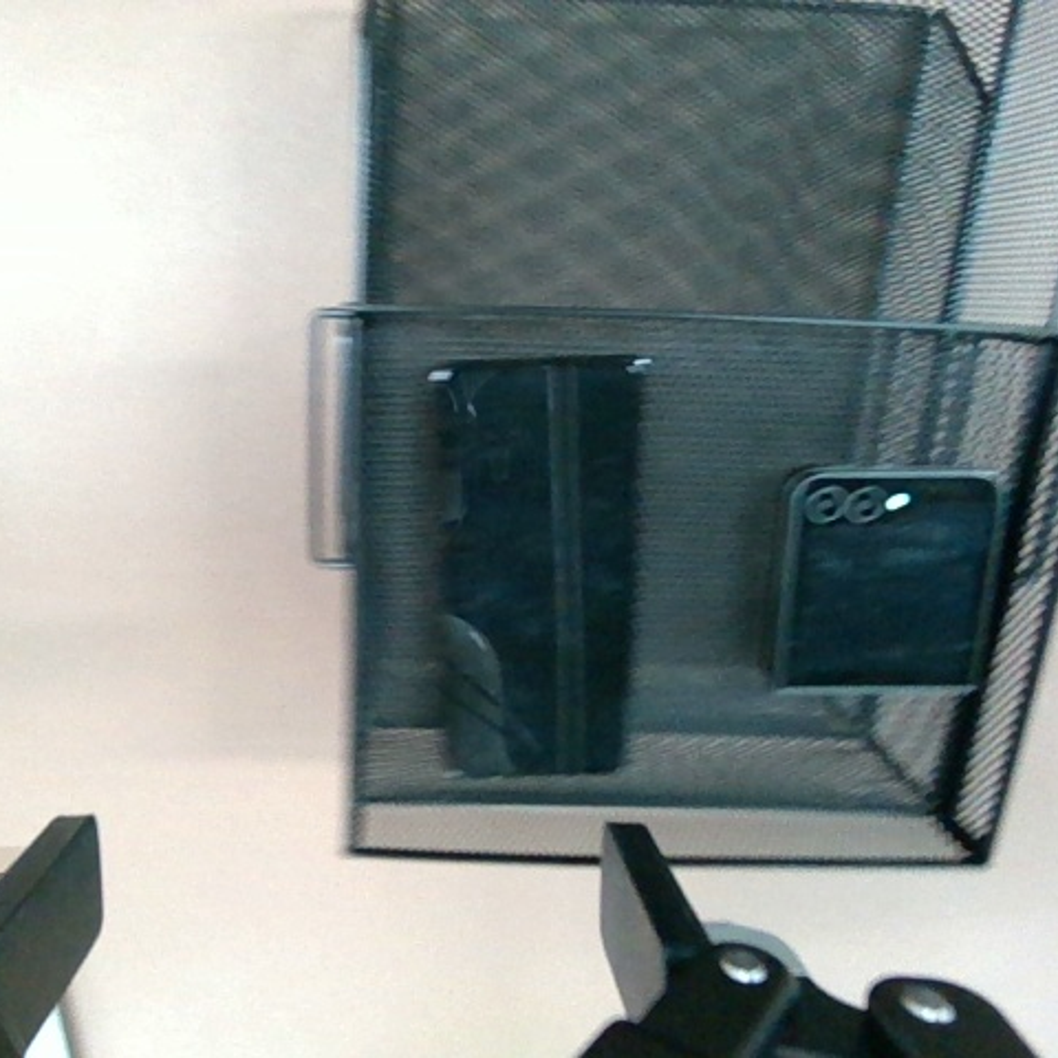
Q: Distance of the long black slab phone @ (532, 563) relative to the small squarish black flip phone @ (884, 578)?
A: 13.0 centimeters.
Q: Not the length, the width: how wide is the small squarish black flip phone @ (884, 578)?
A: 7.7 centimeters.
